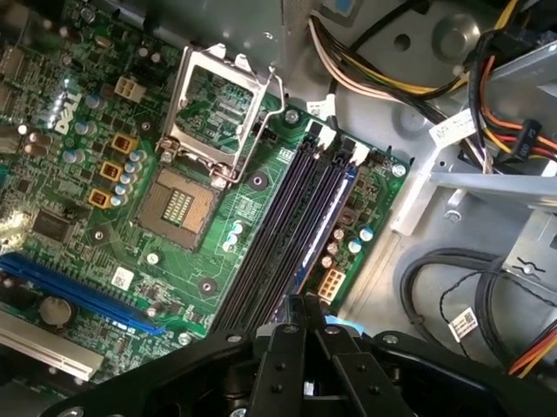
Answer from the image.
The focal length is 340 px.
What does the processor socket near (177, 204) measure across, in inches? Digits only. 1.6
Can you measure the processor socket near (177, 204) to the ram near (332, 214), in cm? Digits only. 9.5
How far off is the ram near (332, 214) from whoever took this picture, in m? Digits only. 0.188
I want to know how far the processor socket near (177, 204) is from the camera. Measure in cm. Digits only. 21.2
